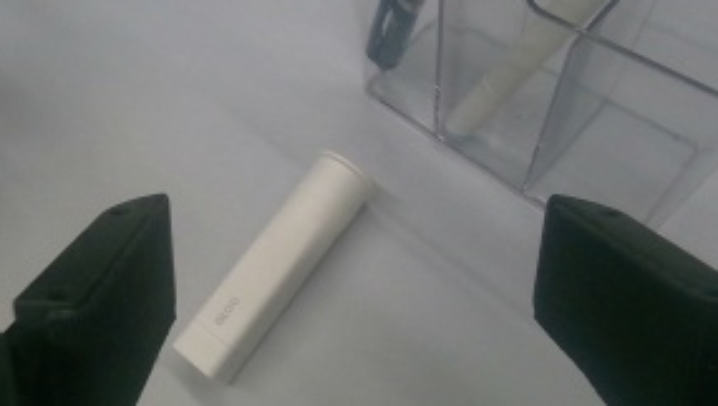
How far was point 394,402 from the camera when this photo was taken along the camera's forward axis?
0.19m

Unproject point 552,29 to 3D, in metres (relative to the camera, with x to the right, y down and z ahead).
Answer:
(0.049, -0.045, 0.146)

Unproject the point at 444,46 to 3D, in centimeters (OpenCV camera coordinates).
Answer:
(2.7, -5.1, 18.2)

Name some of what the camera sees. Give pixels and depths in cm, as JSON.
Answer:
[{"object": "tube", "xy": [270, 266], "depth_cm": 18.8}]

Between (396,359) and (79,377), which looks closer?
(79,377)

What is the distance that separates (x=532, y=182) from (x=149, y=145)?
165 mm

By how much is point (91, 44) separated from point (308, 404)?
0.22m

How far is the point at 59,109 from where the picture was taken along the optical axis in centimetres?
25.9

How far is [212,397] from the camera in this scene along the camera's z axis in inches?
7.49

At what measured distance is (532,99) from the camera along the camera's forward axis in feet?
0.56

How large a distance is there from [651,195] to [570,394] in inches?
2.66

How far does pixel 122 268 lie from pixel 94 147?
20.1cm

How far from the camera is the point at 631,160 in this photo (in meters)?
0.16

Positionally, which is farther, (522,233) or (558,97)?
(522,233)

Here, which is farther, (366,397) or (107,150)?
(107,150)

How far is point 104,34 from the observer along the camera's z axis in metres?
0.28

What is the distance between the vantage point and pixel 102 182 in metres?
0.24

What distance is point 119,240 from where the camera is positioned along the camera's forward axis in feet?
0.25
